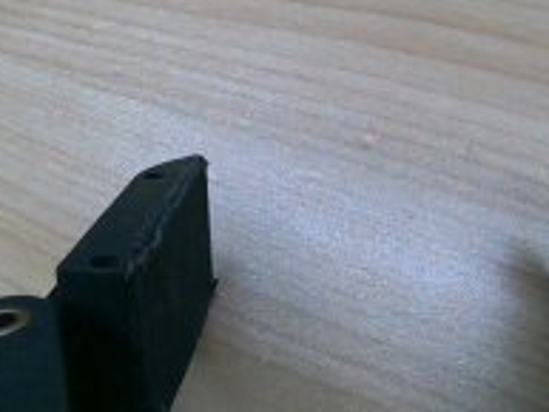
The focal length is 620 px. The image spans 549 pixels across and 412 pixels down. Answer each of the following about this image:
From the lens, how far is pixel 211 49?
13.3 cm

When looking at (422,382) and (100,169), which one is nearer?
(422,382)

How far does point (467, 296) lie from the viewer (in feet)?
0.342

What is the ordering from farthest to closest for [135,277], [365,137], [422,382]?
[365,137]
[422,382]
[135,277]

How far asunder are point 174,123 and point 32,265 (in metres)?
0.037

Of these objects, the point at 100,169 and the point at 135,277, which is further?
the point at 100,169

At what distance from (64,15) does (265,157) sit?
60 mm

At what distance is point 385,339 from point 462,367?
13 mm

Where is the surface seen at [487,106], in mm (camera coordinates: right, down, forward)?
(43, -20, 121)

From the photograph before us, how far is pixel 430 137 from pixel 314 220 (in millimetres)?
29

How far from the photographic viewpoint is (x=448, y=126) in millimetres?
120

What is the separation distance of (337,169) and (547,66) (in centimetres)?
5.1

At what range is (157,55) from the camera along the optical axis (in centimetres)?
13.4

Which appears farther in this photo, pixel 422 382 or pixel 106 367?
pixel 422 382

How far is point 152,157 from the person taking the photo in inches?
4.80

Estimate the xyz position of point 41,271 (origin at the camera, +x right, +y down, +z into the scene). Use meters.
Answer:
(-0.040, 0.011, 0.113)

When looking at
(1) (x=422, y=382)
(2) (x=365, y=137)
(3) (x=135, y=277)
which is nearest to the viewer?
(3) (x=135, y=277)

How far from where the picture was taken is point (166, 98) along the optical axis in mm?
128

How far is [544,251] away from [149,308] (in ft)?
0.236

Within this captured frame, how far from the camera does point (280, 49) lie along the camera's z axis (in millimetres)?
132

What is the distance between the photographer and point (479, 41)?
12.9cm

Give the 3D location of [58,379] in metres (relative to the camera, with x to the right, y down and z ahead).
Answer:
(-0.019, 0.016, 0.058)

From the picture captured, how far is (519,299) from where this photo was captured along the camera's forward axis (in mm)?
103
